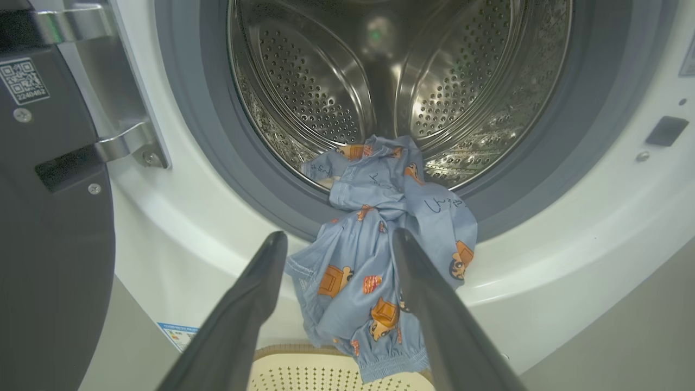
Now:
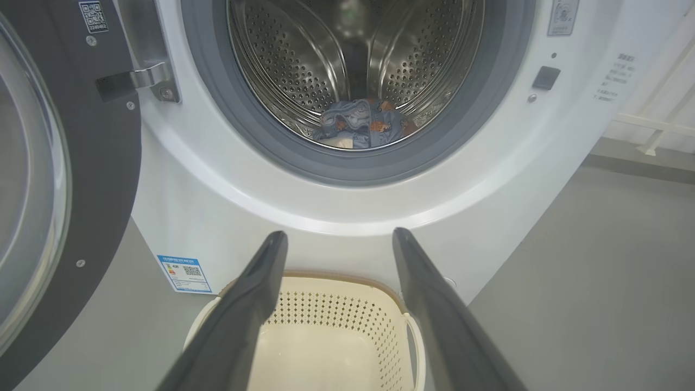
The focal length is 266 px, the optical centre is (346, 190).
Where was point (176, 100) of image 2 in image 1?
[163, 165]
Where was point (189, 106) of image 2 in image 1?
[180, 169]
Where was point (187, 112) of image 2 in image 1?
[178, 176]
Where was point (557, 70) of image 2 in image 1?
[684, 122]
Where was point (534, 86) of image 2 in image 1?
[648, 141]
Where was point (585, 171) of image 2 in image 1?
hidden
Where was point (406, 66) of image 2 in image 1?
[441, 90]
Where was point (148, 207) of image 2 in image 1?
[141, 278]
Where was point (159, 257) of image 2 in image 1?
[160, 324]
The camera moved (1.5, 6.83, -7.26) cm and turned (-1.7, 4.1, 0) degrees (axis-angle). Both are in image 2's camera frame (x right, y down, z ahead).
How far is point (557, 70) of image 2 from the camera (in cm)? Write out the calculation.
Match in image 1: (684, 122)
Lens distortion: too large to triangulate
Estimated depth ≈ 26.3 cm
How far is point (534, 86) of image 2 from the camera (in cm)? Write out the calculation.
Match in image 1: (648, 141)
Lens distortion: too large to triangulate
Estimated depth ≈ 27.4 cm
